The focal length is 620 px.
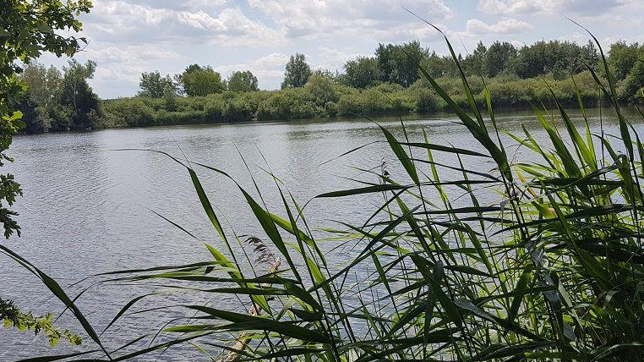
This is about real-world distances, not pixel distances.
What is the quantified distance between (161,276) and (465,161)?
1592 cm

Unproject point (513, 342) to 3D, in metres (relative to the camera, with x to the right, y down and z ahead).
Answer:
(0.62, 0.53, 2.03)

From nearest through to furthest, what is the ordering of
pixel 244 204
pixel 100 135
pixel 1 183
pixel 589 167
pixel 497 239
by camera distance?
pixel 589 167 → pixel 1 183 → pixel 497 239 → pixel 244 204 → pixel 100 135

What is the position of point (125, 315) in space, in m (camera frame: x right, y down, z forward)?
(-2.13, 1.46, 6.60)

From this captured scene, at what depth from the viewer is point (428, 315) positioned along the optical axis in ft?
4.45

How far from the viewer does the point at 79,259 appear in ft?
31.1

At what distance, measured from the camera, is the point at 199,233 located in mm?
10643

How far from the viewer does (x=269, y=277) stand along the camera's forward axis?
55.1 inches

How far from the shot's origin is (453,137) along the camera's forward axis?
83.4 feet

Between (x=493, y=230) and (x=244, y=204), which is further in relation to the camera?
(x=244, y=204)

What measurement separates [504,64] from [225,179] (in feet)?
174

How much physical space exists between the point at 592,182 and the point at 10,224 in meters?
2.85

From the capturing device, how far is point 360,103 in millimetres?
57962

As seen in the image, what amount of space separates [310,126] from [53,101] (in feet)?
90.1

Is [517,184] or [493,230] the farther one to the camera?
[493,230]

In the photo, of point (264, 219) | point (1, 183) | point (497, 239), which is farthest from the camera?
point (497, 239)

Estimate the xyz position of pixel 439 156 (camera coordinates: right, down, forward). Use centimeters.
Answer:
(327, -70, 1731)

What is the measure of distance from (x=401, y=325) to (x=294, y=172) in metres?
16.4

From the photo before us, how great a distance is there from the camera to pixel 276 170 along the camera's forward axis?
60.1ft

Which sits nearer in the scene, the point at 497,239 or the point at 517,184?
the point at 517,184

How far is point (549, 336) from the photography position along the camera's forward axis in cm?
181

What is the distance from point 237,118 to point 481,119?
63.2m

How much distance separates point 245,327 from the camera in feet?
4.06
